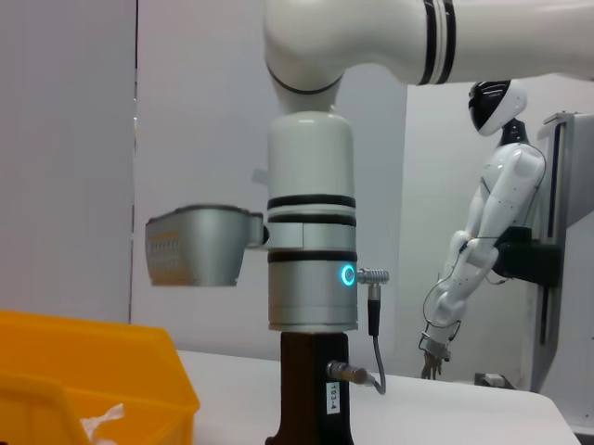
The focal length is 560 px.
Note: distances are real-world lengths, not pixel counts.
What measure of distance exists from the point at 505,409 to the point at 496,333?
1.923 m

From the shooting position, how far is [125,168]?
870mm

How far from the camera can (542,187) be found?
193.4 centimetres

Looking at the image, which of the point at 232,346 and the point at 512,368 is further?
the point at 512,368

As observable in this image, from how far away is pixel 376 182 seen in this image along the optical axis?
815mm

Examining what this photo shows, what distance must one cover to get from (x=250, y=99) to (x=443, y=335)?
1.353 metres

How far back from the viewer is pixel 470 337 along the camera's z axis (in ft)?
8.159

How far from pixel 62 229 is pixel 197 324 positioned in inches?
9.61

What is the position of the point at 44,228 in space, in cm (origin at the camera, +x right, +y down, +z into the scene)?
(-31.9, 0.4, 73.8)

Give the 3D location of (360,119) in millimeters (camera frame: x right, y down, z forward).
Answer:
(100, -153, 814)

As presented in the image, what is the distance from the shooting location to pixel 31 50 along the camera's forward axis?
2.269 ft

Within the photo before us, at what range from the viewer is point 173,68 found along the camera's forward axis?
0.861 m

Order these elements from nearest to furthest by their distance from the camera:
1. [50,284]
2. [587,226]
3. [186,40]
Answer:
1. [50,284]
2. [186,40]
3. [587,226]

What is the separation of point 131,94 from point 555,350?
164.2 cm

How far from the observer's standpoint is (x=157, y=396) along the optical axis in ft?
1.577

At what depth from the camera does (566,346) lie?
6.174 feet

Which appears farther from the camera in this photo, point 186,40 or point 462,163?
point 462,163
